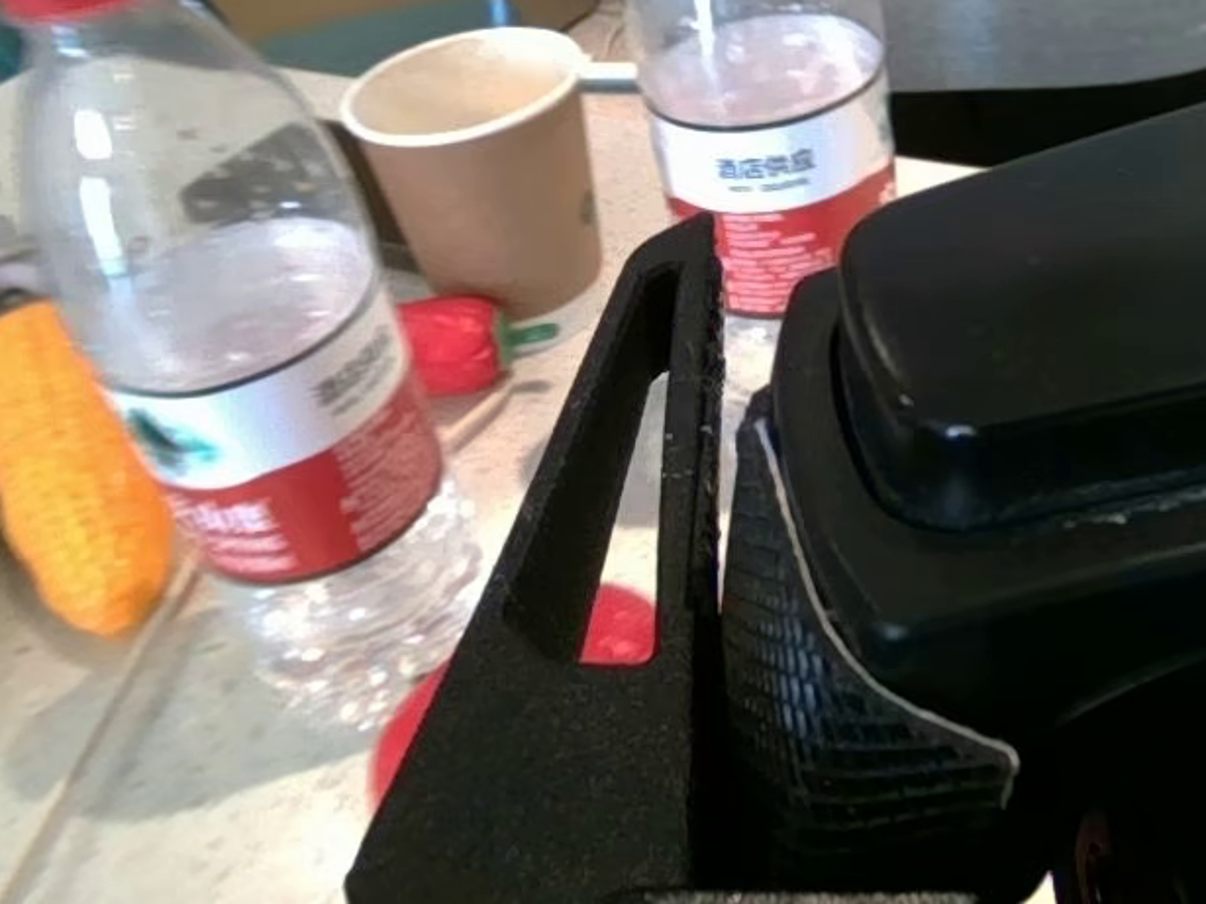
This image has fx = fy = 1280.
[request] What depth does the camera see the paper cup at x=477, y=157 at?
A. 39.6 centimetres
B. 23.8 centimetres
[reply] A
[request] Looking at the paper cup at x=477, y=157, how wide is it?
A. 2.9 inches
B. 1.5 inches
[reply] A
